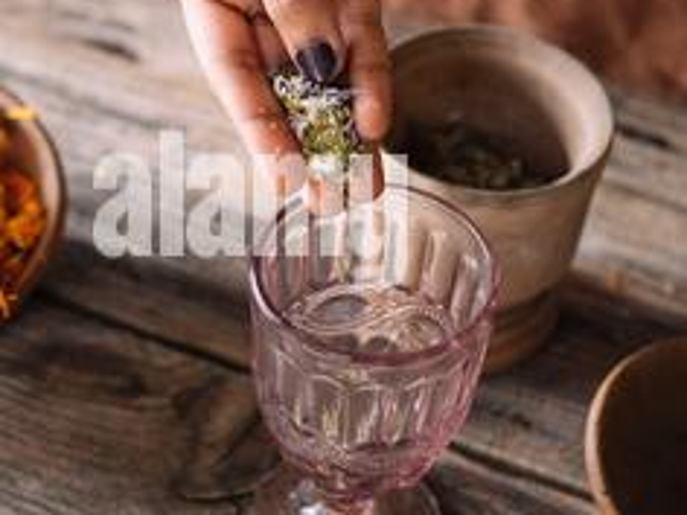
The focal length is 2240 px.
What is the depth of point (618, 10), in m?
1.012
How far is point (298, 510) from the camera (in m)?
0.838
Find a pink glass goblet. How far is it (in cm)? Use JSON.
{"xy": [362, 391], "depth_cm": 76.0}
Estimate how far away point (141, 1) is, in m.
1.038
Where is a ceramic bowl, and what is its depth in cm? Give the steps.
Location: (534, 129)
Edges: (478, 27), (548, 336)
Span in the image = sqrt((548 - 478)^2 + (336 - 27)^2) = 317 px
True span: about 12.4 cm
Distance = focal length * true span / span in the image = 2240 * 12.4 / 317 = 87.6 cm
